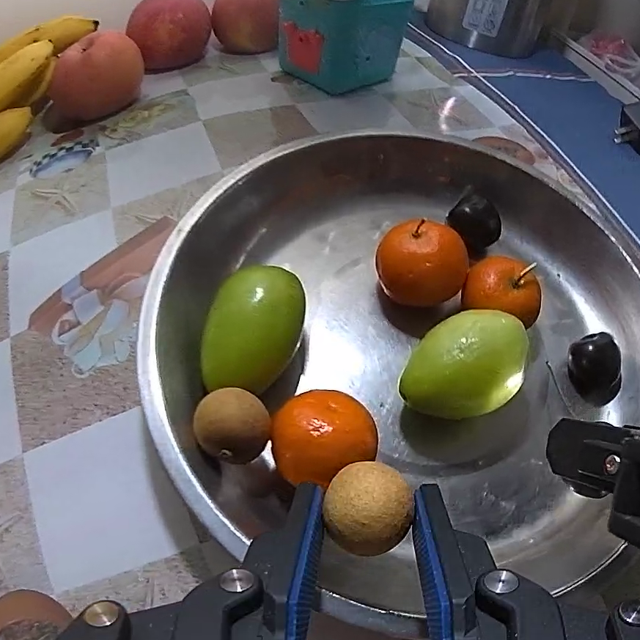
**Question:** Looking at the gripper camera image, is the brown longan @ (x=231, y=424) narrower than 1 centimetre? Yes or no?
**Answer:** no

**Question:** What horizontal direction, left or right, takes the brown longan @ (x=231, y=424) to the tan longan @ (x=368, y=506) in this picture?
**Answer:** right

